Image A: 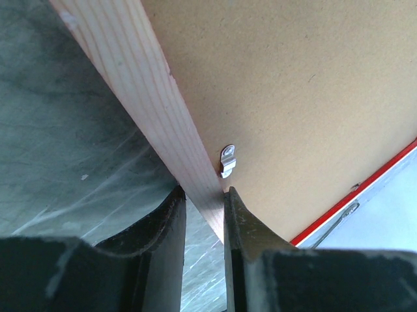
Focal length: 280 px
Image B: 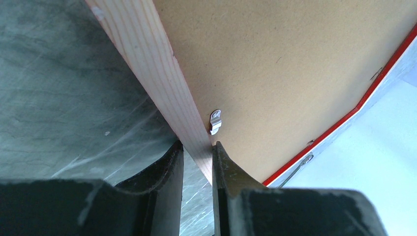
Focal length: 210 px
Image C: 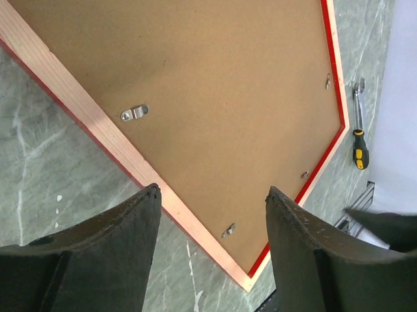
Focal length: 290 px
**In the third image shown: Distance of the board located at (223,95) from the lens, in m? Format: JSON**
{"answer_m": 0.279}

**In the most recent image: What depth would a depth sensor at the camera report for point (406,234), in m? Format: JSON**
{"answer_m": 0.320}

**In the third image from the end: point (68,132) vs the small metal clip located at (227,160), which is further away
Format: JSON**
{"answer": "small metal clip located at (227,160)"}

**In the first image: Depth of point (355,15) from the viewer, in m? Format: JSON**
{"answer_m": 0.125}

